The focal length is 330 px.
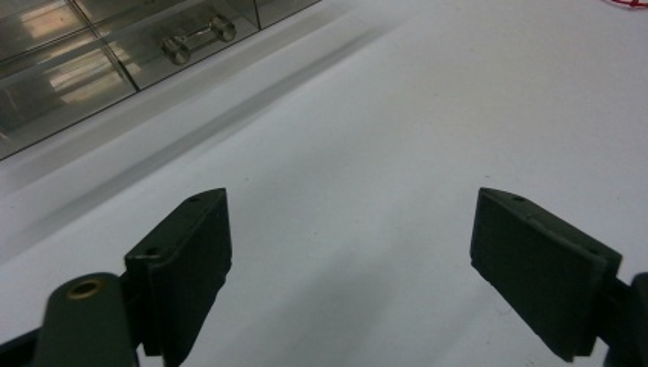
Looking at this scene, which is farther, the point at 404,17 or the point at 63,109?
the point at 404,17

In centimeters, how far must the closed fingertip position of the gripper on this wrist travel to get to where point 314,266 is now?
4.7

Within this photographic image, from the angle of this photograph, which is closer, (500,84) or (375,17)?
(500,84)

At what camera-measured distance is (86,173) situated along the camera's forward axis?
0.603ft

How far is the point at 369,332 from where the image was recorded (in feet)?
0.432

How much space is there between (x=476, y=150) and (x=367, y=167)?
5.9 cm

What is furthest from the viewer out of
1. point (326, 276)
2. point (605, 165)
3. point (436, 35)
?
point (436, 35)

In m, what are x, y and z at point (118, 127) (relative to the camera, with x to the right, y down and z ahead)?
(-0.125, -0.034, 0.200)

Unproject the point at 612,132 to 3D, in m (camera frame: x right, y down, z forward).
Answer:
(0.157, -0.028, 0.179)

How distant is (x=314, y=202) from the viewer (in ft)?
0.541

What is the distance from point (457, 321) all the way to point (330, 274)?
0.179ft

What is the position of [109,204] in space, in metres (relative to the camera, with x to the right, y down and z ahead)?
(-0.112, 0.011, 0.172)

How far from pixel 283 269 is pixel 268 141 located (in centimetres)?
7.6

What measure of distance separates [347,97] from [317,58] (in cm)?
4.3

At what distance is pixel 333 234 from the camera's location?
0.509 feet

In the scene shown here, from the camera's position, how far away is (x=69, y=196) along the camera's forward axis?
0.579ft

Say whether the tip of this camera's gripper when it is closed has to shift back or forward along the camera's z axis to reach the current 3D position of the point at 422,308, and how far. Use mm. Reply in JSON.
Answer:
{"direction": "forward", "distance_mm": 22}

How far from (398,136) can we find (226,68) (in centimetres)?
12.4

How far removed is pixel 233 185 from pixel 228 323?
68 millimetres

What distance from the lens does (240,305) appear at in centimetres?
14.0

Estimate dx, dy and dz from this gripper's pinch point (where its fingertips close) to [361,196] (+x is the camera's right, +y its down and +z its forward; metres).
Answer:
(0.009, -0.001, 0.052)

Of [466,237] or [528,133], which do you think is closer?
[466,237]

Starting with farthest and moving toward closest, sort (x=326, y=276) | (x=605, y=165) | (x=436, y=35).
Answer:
(x=436, y=35) > (x=605, y=165) > (x=326, y=276)

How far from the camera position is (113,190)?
177mm

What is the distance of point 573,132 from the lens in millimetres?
180

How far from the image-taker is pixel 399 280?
0.466 feet

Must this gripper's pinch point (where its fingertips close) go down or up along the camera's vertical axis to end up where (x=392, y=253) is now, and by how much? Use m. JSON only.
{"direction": "down", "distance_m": 0.024}
